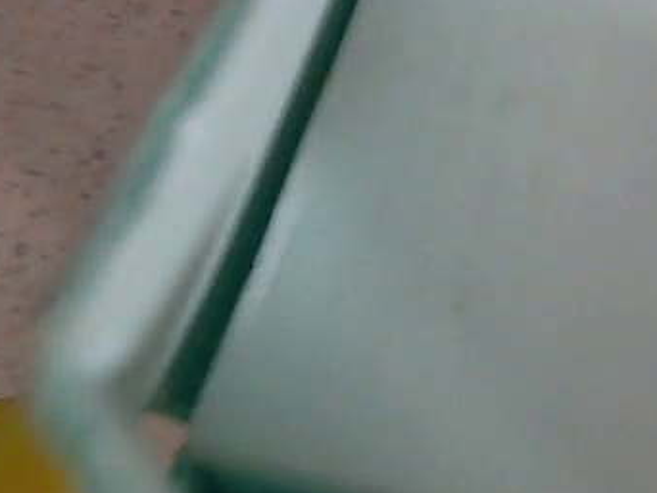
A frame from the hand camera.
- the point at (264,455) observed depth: 0.066 meters
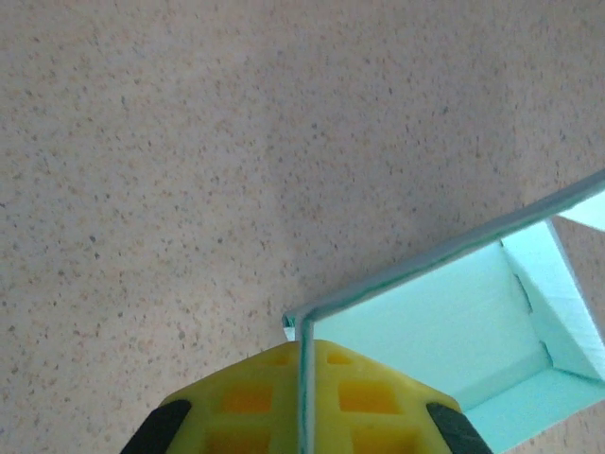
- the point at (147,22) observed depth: 0.285 meters
